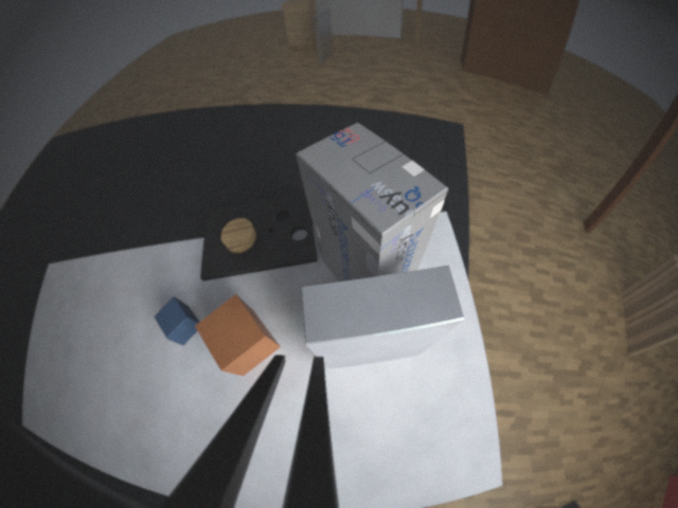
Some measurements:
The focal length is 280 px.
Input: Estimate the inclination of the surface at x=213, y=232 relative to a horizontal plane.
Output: 0 degrees
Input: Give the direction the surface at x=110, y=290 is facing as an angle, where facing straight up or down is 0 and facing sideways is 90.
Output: 0 degrees
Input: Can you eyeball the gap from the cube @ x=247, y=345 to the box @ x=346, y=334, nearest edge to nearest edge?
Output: 4.6 cm
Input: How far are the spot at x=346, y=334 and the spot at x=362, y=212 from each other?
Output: 6.3 cm
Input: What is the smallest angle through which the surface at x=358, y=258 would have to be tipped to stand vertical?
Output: 0 degrees
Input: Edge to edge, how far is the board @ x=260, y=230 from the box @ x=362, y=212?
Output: 0.6 cm
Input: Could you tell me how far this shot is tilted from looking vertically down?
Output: 29 degrees
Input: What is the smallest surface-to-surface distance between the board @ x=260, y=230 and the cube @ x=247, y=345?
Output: 4.4 cm
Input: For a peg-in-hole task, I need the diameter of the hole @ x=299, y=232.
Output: 1.9 cm
